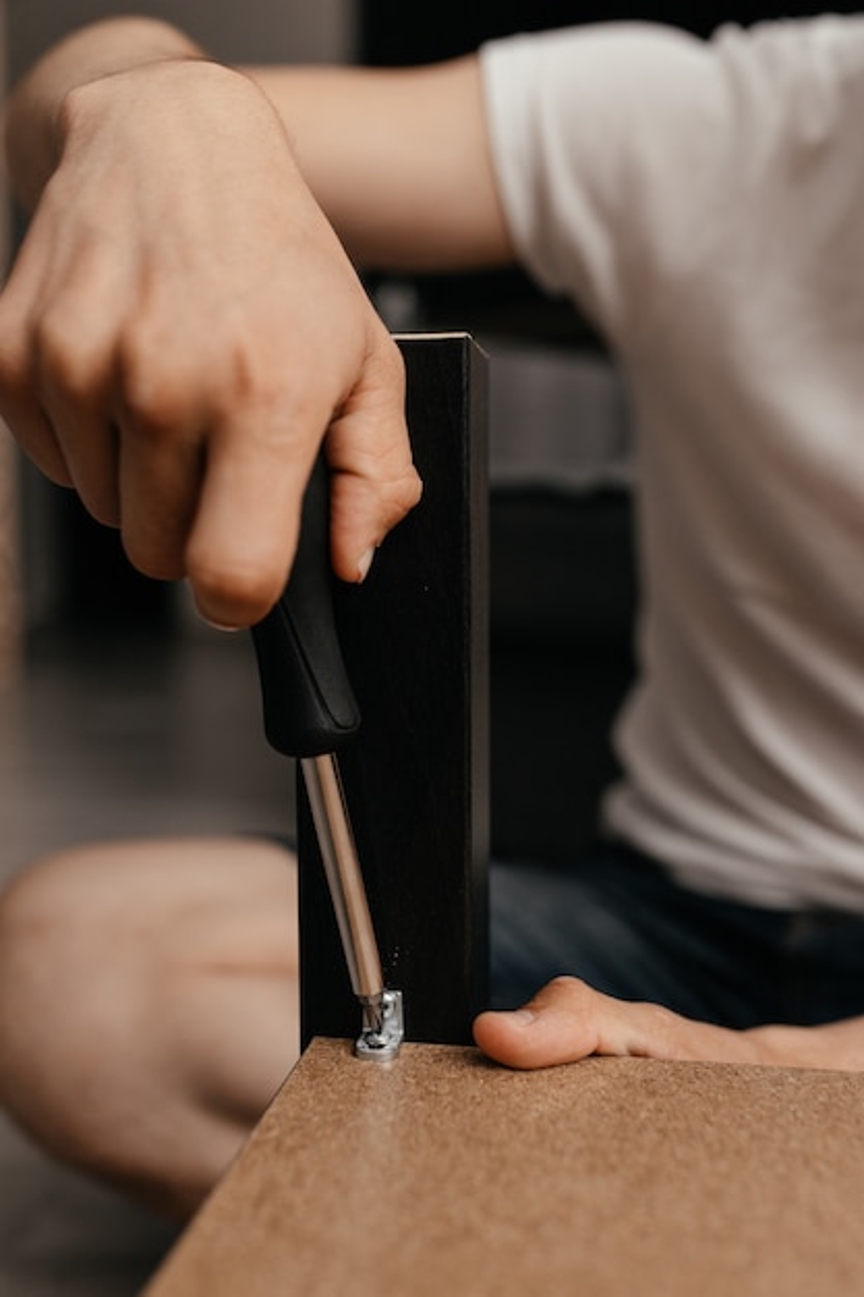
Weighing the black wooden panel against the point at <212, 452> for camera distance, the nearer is the point at <212, 452>.
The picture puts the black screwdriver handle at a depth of 53.0 centimeters.
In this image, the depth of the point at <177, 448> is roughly 50.4 centimeters.
